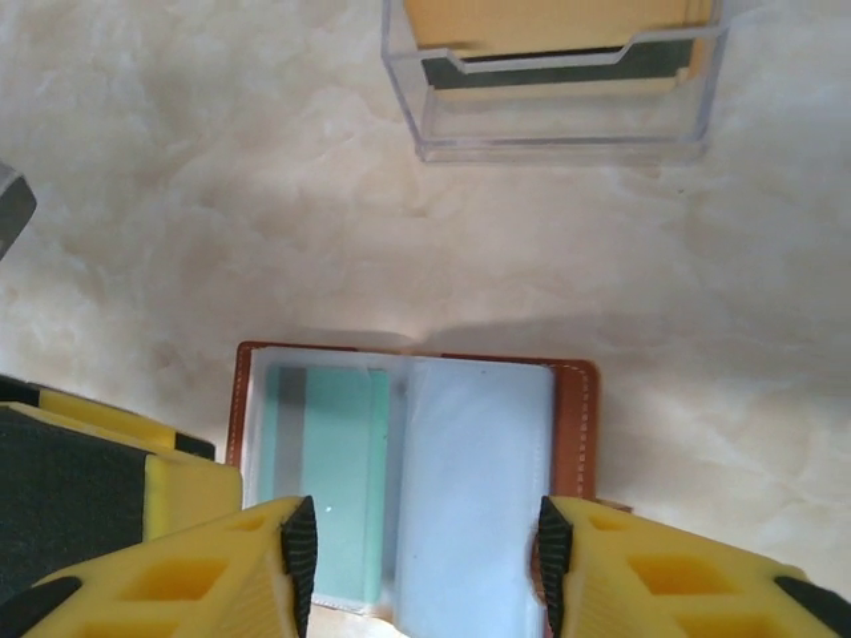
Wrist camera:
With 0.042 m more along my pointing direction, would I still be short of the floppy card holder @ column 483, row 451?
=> Yes
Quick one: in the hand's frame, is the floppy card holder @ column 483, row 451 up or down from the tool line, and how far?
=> Down 0.046 m
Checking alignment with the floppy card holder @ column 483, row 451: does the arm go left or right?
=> right
